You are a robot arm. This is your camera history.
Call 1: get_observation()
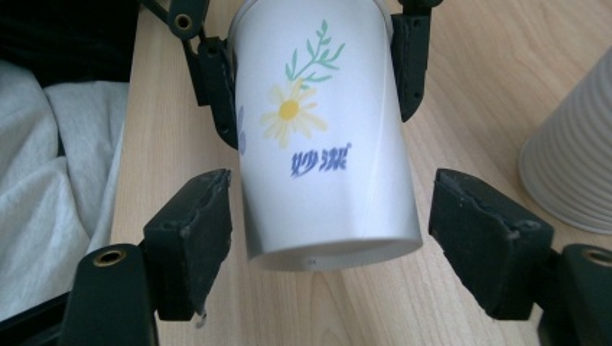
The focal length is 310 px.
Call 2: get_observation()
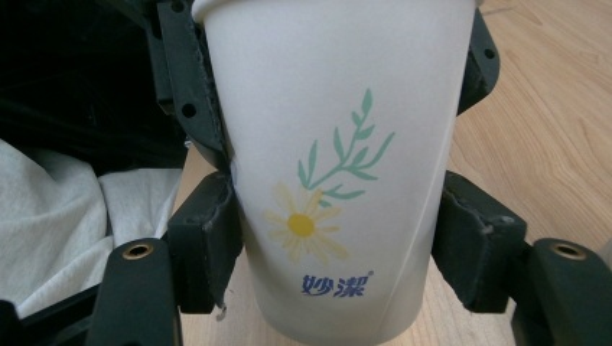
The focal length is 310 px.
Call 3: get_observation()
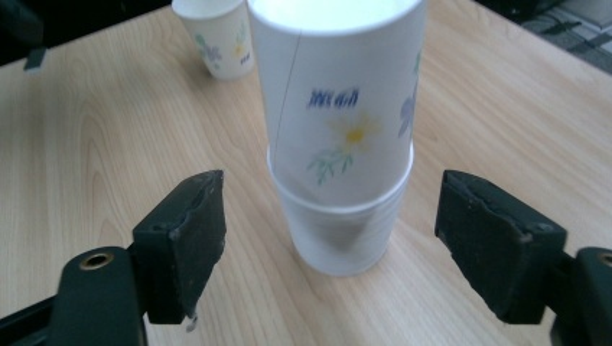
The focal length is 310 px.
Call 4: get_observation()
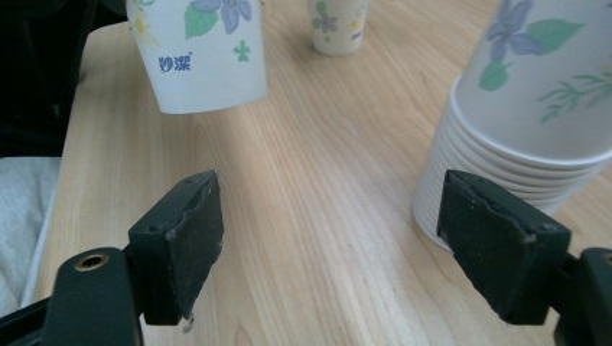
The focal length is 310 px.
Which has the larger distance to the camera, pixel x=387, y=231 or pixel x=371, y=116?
Pixel x=371, y=116

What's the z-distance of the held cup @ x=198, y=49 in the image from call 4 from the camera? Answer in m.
0.126 m

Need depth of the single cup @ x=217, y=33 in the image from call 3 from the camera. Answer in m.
0.296 m

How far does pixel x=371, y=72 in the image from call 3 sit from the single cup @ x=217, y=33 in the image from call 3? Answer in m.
0.250 m

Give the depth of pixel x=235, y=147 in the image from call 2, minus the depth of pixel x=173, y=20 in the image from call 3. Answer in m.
-0.355 m

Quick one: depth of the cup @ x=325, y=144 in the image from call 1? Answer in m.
0.084 m

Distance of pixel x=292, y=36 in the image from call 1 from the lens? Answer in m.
0.084 m

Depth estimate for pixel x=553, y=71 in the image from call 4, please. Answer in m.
0.102 m

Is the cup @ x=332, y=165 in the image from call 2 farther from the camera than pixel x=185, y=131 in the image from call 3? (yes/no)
No

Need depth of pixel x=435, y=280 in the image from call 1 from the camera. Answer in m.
0.166 m

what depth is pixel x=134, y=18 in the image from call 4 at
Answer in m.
0.125 m

